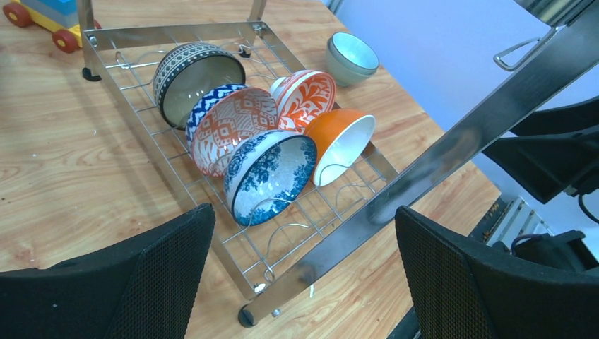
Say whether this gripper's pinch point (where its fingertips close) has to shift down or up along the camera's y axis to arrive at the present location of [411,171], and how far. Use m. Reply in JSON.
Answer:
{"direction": "up", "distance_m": 0.019}

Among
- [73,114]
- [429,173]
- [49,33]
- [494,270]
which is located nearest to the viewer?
[494,270]

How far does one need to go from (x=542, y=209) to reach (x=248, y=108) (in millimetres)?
733

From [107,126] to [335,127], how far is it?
0.287 metres

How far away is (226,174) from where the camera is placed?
0.302 metres

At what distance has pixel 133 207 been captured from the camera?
1.119 feet

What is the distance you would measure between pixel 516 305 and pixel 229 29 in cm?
53.6

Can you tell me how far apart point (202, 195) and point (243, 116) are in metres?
0.115

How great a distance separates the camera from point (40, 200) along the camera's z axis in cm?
30.6

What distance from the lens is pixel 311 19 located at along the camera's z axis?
0.780 m

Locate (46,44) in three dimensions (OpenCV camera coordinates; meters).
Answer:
(-0.352, -0.174, 0.410)

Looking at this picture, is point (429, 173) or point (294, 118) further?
point (294, 118)

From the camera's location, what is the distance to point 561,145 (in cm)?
26.8

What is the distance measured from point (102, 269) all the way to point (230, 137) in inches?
11.62

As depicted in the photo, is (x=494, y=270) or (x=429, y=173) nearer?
(x=494, y=270)

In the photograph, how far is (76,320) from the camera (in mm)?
61

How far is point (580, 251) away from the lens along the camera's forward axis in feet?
1.325

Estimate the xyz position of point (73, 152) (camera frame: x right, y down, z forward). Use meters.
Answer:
(-0.266, -0.023, 0.346)

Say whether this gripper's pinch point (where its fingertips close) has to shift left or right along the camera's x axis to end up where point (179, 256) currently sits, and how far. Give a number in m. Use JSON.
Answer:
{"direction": "left", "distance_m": 0.044}

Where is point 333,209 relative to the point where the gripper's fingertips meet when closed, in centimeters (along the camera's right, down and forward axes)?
(4.4, 3.7, 31.2)

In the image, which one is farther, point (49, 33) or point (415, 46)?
point (415, 46)

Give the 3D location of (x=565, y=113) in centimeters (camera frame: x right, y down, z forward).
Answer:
(28.5, -6.5, 33.0)

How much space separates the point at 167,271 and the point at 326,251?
13.8 cm

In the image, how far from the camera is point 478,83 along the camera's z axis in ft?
2.306

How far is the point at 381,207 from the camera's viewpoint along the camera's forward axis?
7.87 inches

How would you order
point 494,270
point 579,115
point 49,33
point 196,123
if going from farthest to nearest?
point 49,33
point 579,115
point 196,123
point 494,270

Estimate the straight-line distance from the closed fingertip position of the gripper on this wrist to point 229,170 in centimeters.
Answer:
16.4
